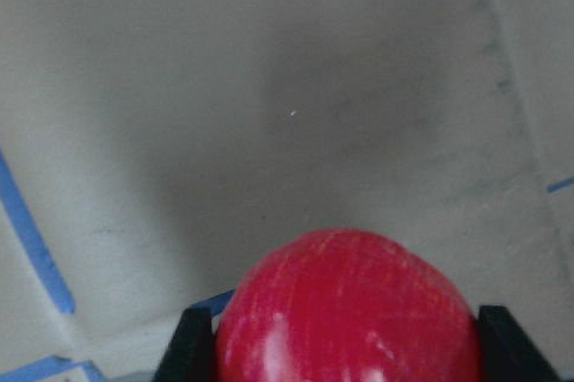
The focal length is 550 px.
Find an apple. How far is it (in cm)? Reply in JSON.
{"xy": [341, 320], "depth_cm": 12.7}
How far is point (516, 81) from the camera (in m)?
0.26
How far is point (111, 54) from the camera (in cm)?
25.0
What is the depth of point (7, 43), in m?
0.25
